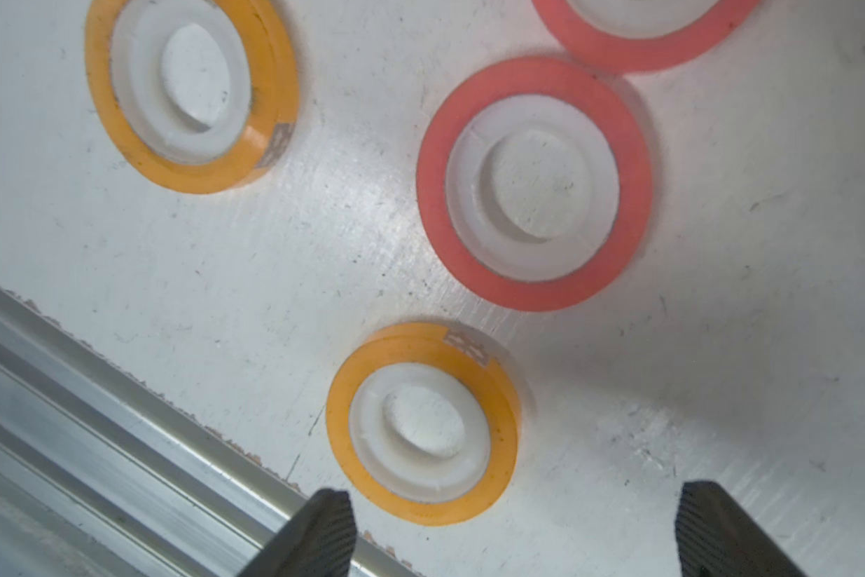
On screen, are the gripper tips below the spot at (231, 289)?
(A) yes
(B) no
A
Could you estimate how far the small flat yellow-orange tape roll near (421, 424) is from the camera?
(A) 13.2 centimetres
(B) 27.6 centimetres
A
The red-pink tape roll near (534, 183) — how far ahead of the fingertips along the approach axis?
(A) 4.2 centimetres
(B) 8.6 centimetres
A
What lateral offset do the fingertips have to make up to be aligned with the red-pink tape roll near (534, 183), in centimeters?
right: 0.8 centimetres
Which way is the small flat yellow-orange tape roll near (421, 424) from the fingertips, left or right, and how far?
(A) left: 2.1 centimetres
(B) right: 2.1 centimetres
A
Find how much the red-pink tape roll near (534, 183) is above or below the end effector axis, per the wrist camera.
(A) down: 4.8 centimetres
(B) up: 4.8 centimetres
B
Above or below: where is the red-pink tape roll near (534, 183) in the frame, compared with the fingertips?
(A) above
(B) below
A
